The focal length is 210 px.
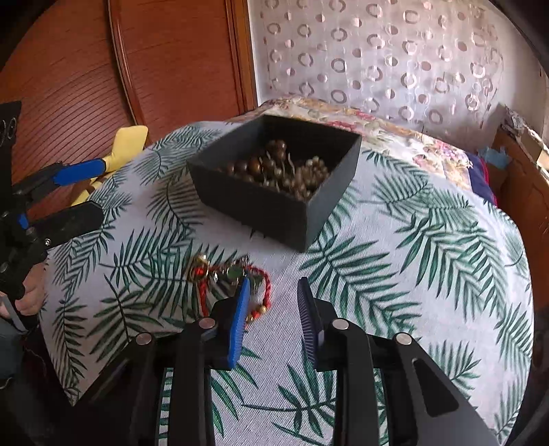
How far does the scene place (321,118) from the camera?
3.511ft

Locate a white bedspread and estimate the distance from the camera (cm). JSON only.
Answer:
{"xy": [395, 274], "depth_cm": 15.0}

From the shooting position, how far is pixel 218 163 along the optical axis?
21.3cm

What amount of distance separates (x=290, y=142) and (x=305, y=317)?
208 mm

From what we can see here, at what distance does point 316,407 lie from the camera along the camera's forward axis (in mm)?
95

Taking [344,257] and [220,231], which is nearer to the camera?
[344,257]

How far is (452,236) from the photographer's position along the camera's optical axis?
0.165m

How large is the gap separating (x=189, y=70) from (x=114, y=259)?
1.038 meters

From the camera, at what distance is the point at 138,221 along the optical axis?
0.706ft

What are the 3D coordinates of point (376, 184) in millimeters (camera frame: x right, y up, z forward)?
(121, 56, 223)

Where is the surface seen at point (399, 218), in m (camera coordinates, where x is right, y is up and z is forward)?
(0.128, 0.013, 0.187)

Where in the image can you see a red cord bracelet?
(237, 278)

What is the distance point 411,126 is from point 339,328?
210.8 cm

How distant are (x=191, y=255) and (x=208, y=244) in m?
0.019

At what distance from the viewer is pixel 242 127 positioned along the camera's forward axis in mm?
219

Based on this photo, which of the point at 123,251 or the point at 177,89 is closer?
the point at 123,251

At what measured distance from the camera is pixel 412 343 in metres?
0.061

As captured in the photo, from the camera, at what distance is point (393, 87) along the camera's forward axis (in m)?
1.296

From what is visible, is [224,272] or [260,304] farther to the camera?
[224,272]
